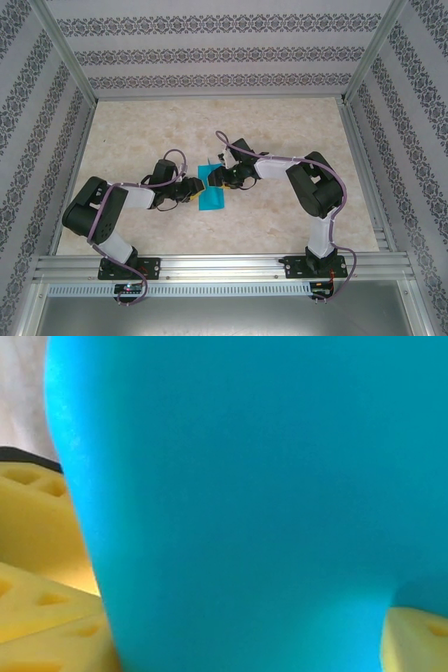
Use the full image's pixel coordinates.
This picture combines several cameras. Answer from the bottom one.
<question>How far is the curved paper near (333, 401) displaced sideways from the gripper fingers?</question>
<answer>1.1 centimeters right.</answer>
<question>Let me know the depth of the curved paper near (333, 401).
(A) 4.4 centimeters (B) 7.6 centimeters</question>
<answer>(B) 7.6 centimeters</answer>
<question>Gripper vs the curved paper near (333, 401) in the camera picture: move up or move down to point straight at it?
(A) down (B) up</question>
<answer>(B) up</answer>
